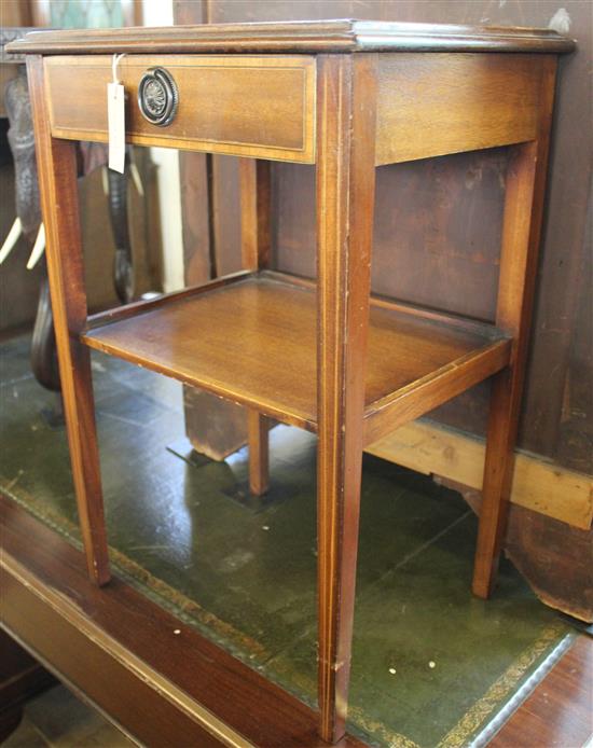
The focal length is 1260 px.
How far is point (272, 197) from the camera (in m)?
1.869
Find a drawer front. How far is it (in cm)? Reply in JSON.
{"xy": [204, 102], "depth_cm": 134.2}
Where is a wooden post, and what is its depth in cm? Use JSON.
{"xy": [511, 323], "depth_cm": 158.7}
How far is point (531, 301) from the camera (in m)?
1.592
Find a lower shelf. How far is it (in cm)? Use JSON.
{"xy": [283, 349], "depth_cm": 156.2}
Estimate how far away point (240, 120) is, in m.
1.312
